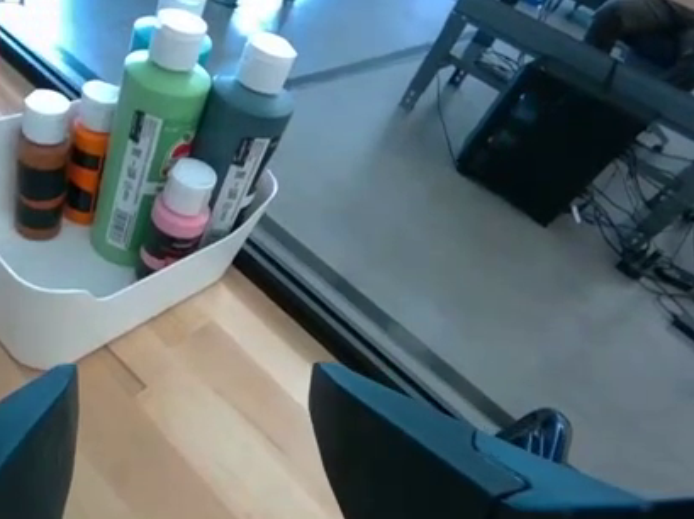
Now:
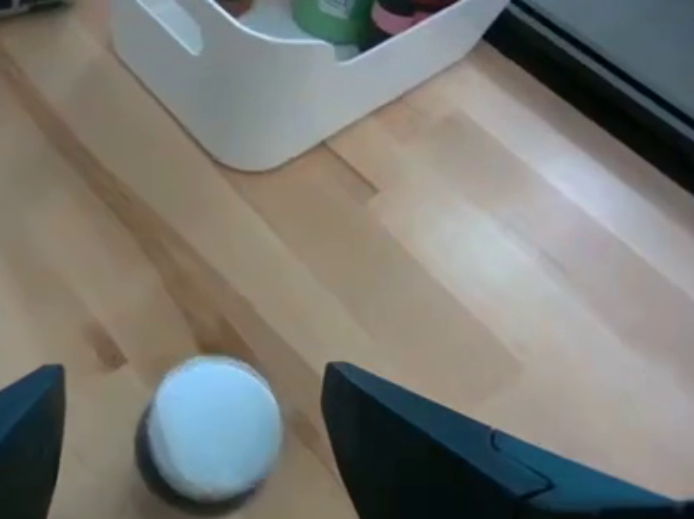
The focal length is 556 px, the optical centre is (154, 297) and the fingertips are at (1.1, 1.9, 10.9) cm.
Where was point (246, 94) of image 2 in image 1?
[31, 320]
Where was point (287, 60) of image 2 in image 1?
[59, 302]
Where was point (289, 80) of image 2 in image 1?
[62, 315]
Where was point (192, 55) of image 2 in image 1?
out of view
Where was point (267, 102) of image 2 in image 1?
[47, 326]
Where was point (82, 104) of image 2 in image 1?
out of view
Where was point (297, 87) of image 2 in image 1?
[68, 317]
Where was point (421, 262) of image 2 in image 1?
[174, 445]
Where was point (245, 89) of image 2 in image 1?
[29, 317]
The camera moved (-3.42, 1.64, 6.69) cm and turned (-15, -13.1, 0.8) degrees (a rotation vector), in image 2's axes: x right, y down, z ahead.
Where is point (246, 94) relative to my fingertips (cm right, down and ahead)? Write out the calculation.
Match in image 1: (31, 320)
Lens distortion: small
Without the rotation = (31, 320) rotated by (15, 13.1, -0.8) degrees = (159, 174)
Disparity in x = 159 − 246 = -87 px
Pixels from centre = 159 − 154 = 5 px
Depth = (focal length × move right − pixels from centre × move ahead) / disparity = (556 × (-3.42) − 5 × 6.69) / (-87) = (-1901.52 − 33.45) / (-87) = -1934.97 / (-87) = 22.2 cm
Right of the camera = (x − centre x) × depth / focal length = (246 − 154) × 22.2 / 556 = 3.7 cm
Down from the camera = (y − centre y) × depth / focal length = (94 − 297) × 22.2 / 556 = -8.1 cm
From the fingertips = (right, down, depth) − fingertips = (3.7, -8.1, 22.2) − (1.1, 1.9, 10.9) = (2.6, -10.0, 11.3) cm
Would the fingertips close on that exact spot? no
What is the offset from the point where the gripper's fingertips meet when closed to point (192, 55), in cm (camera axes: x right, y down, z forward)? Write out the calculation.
Match in image 1: out of view, so can't triangulate
Depth ≈ 22.6 cm
Right of the camera = (x − centre x) × depth / focal length = (192 − 154) × 22.6 / 556 = 1.5 cm
Down from the camera = (y − centre y) × depth / focal length = (55 − 297) × 22.6 / 556 = -9.8 cm
From the fingertips = (right, down, depth) − fingertips = (1.5, -9.8, 22.6) − (1.1, 1.9, 10.9) = (0.4, -11.7, 11.7) cm
Would the fingertips close on that exact spot? no
